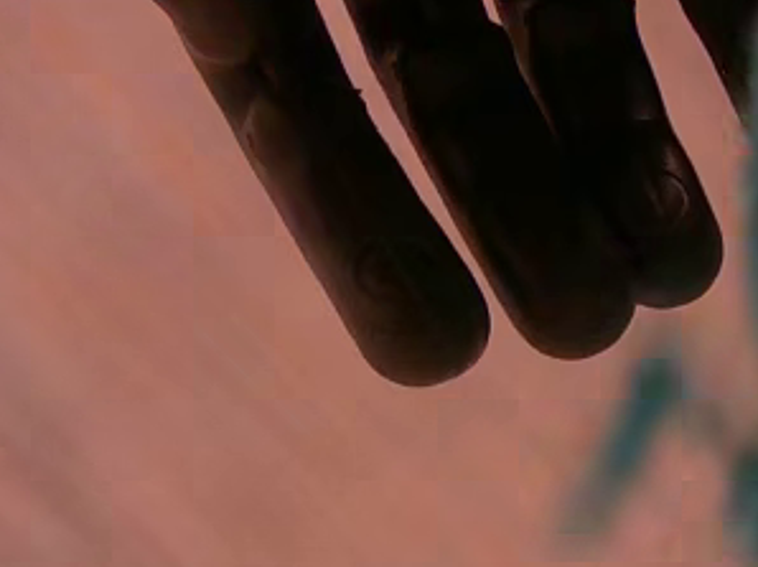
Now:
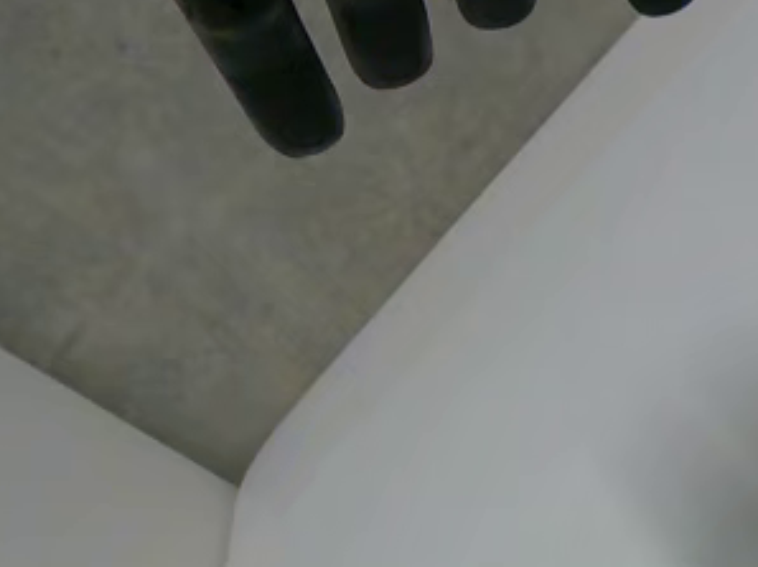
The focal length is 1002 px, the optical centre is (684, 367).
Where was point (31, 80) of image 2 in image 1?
out of view
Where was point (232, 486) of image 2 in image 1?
out of view
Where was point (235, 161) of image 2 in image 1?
out of view
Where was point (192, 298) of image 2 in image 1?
out of view
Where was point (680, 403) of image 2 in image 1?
out of view
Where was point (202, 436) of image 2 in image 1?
out of view
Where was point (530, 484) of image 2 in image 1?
out of view
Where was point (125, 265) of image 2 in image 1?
out of view
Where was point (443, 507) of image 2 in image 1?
out of view
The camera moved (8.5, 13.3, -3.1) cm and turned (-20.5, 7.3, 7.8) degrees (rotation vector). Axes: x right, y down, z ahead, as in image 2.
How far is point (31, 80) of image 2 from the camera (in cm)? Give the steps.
Same point in image 1: out of view, so can't triangulate
Estimated depth ≈ 58.5 cm
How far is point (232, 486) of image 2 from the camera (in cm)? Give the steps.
Same point in image 1: out of view, so can't triangulate
Estimated depth ≈ 68.9 cm
